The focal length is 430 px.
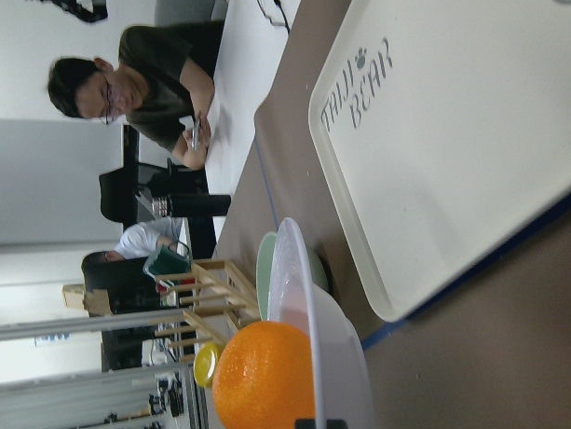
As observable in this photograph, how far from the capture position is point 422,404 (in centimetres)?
35.6

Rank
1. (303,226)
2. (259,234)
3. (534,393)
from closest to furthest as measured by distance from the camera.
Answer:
(534,393), (303,226), (259,234)

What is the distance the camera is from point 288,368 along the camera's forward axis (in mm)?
232

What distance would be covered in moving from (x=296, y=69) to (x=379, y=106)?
8.38 inches

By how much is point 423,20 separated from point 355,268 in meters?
0.238

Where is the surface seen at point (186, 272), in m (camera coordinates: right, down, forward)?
(-0.200, 0.118, 0.872)

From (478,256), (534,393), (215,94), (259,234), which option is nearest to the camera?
(534,393)

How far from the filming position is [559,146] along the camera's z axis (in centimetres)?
23.6

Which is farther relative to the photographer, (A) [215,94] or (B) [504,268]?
(A) [215,94]

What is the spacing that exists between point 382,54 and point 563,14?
0.564 feet

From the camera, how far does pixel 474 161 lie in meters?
0.292

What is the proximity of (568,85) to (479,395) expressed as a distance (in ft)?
0.682

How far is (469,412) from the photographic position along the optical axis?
12.11 inches

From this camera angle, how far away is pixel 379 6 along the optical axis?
1.265ft

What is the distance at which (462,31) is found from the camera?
299mm

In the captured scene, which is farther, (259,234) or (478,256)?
(259,234)

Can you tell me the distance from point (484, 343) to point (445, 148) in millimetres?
139

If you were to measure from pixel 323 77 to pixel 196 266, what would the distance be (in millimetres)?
533

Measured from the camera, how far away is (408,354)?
37.0cm

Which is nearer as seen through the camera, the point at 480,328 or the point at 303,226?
the point at 480,328

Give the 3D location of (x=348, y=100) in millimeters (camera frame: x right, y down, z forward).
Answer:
(66, -118, 445)

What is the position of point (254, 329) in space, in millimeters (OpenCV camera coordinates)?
(-18, 69, 258)

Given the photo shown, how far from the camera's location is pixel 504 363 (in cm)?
27.9
